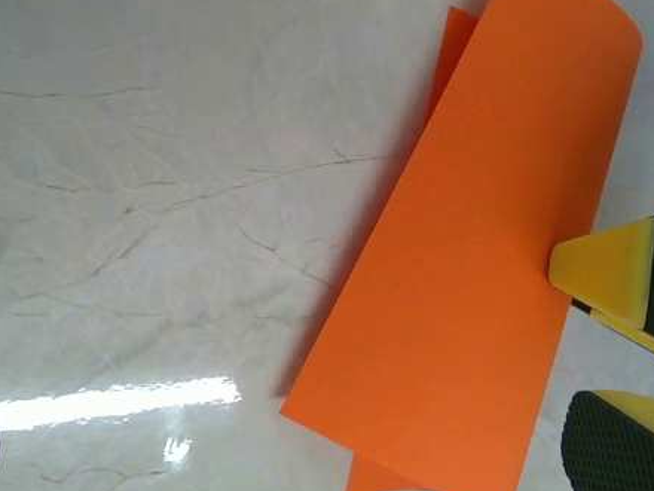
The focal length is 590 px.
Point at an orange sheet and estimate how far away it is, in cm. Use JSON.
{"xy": [424, 377], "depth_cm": 20.4}
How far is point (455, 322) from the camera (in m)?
0.207
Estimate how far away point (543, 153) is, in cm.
21.8
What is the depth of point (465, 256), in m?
0.208
